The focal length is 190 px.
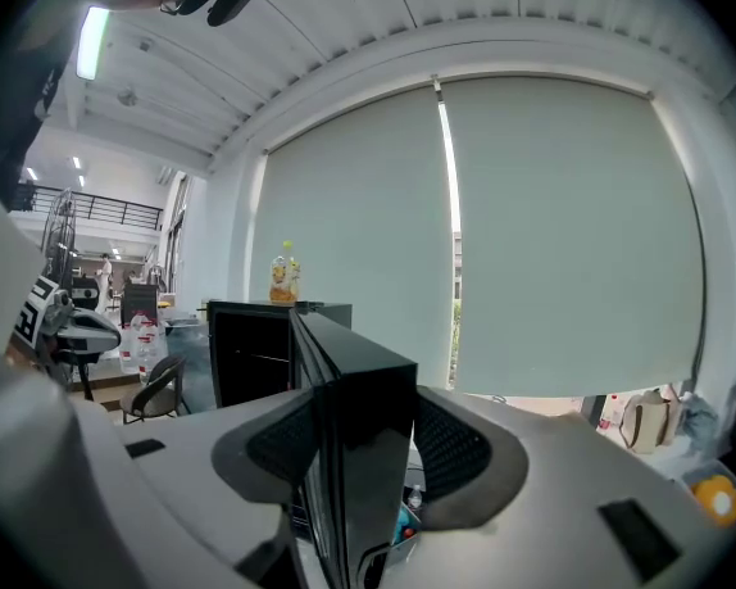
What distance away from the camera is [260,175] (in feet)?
5.620

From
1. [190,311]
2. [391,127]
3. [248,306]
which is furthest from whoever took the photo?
[190,311]

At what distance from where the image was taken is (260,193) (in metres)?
1.700

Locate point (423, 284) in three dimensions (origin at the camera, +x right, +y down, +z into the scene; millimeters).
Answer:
(290, -54, 984)

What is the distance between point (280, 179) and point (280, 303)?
1617 millimetres

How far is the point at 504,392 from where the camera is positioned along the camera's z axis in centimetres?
78.2

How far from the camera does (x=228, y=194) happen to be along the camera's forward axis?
5.452 ft

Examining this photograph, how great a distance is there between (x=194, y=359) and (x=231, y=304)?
4.486ft

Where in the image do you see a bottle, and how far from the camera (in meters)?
(286,275), 0.580 meters

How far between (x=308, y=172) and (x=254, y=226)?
786mm

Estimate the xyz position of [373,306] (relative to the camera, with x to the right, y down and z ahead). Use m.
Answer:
(0.034, 0.066, 1.115)

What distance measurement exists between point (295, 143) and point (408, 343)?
1.975 metres

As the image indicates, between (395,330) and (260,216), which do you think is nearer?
(395,330)

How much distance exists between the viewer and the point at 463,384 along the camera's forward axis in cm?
87.6

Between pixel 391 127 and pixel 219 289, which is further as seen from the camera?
pixel 219 289

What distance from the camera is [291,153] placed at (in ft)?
4.960

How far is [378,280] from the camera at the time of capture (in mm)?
1100

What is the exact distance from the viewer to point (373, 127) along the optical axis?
1.123 meters
